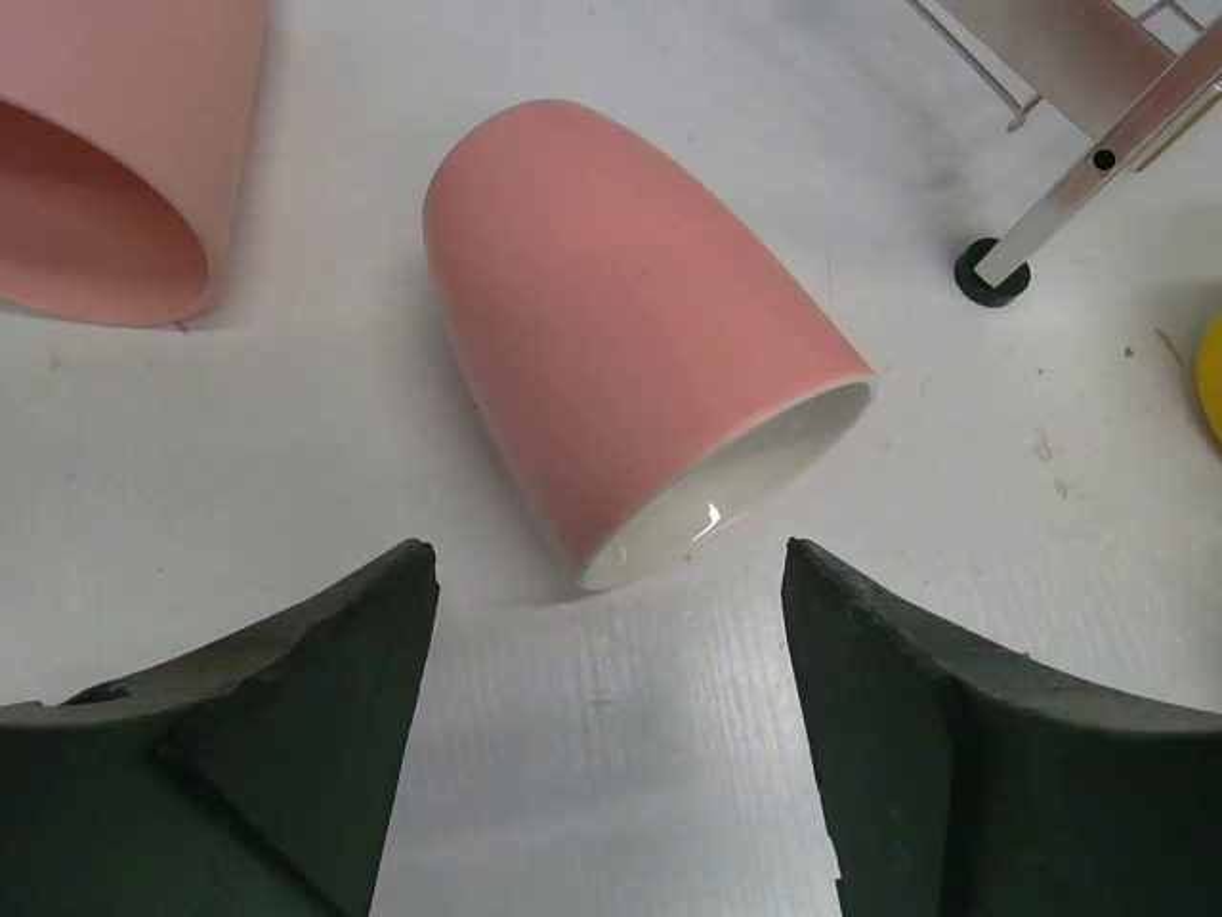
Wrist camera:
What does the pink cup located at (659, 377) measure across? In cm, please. 7.1 centimeters
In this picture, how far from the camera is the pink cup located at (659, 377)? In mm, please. 140 millimeters
